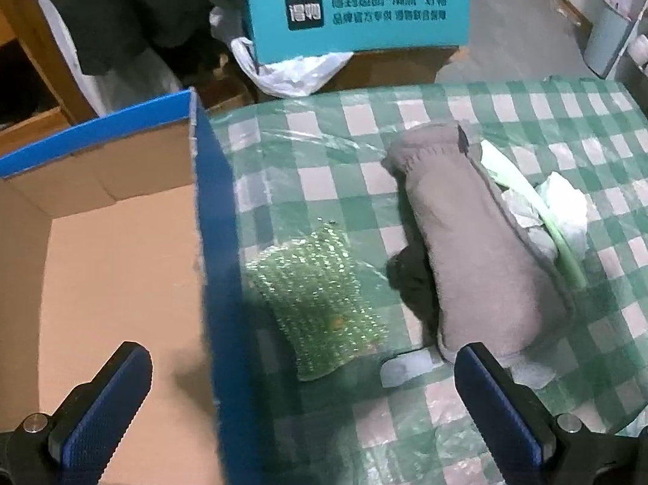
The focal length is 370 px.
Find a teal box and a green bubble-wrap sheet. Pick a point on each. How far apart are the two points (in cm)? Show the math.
Teal box: pixel (358, 14), depth ≈ 44.2 cm
Green bubble-wrap sheet: pixel (319, 299), depth ≈ 27.3 cm
Difference in the image plane ≈ 36.4 cm
Depth difference = 44.2 - 27.3 = 16.9 cm
Distance = √(difference in the image plane² + depth difference²) = √(36.4² + 16.9²) = 40.1 cm
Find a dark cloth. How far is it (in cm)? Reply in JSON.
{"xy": [415, 281], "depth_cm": 26.8}
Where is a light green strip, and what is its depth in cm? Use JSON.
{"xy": [544, 211], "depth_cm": 27.1}
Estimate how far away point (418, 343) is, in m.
0.266
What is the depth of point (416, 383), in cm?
25.1
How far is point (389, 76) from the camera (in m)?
0.558
